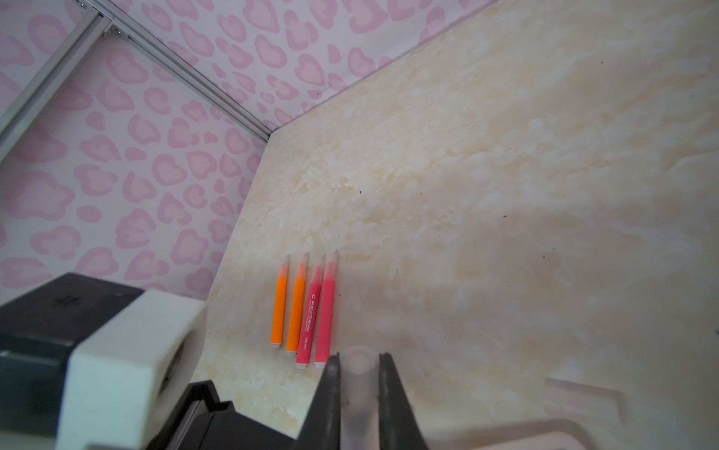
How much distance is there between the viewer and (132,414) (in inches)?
2.63

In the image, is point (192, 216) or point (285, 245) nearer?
point (285, 245)

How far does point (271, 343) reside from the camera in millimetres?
359

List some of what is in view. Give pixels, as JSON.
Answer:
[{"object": "clear pen cap", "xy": [358, 374]}]

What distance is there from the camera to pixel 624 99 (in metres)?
0.208

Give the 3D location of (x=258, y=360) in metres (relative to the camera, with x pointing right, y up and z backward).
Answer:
(-0.151, -0.192, -0.385)

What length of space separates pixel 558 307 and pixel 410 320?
0.398 ft

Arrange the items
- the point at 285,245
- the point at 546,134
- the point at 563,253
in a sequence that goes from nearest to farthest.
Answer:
1. the point at 563,253
2. the point at 546,134
3. the point at 285,245

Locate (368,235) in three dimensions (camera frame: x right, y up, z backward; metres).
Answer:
(0.015, -0.012, -0.336)

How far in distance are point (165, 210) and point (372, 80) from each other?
22.29 inches

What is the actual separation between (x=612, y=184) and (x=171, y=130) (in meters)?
0.821

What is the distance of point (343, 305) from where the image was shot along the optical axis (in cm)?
31.8

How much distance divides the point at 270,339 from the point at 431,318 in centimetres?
24.0

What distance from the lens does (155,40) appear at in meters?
0.588

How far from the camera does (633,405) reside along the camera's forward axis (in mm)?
147

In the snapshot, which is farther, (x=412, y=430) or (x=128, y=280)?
(x=128, y=280)

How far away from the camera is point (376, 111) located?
0.433 m

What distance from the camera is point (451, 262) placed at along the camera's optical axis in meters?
0.250
